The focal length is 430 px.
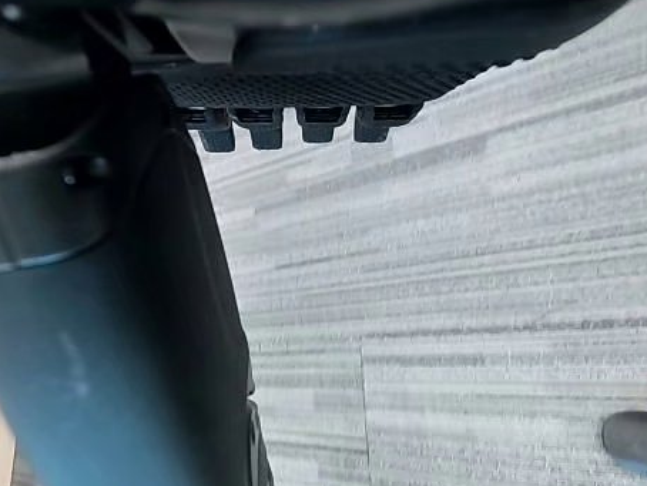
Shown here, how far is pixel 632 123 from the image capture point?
0.571 metres

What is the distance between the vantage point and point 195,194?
0.212ft

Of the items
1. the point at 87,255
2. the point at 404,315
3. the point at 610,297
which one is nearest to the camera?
the point at 87,255

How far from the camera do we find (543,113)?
24.67 inches

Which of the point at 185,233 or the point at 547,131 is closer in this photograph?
the point at 185,233

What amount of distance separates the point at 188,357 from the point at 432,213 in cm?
64.8

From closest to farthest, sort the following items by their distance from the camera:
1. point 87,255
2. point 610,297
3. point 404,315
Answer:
point 87,255, point 610,297, point 404,315

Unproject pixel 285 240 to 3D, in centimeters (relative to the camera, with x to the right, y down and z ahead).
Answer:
(-7.3, -0.6, 81.6)

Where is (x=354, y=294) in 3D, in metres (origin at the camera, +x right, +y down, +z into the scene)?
(0.050, 0.085, 0.718)

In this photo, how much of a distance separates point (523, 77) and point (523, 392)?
44.9 cm

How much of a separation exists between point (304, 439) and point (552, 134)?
0.603 m

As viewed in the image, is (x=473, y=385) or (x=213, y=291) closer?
(x=213, y=291)

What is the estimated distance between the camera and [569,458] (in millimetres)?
539

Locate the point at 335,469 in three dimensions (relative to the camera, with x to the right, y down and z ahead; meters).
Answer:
(0.018, 0.355, 0.681)

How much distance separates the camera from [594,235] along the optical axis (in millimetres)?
565

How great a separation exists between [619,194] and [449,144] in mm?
236

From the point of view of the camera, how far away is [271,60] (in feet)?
0.199

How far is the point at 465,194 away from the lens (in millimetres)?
661

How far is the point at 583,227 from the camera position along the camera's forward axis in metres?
0.574

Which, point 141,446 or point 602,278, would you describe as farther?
point 602,278

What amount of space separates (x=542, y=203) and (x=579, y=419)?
27.8 cm

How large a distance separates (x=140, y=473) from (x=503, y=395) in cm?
61.0

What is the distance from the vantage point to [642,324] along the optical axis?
529 mm
